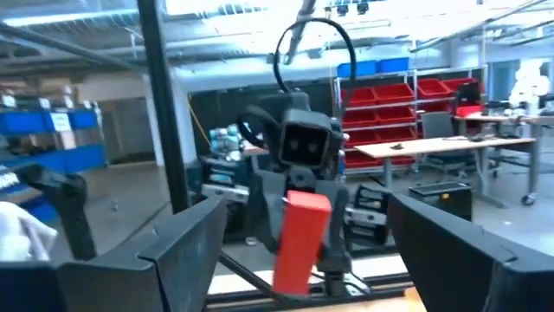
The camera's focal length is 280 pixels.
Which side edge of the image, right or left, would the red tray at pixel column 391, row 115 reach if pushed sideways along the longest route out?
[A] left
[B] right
[A]
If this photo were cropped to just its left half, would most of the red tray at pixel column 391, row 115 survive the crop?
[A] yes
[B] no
[B]
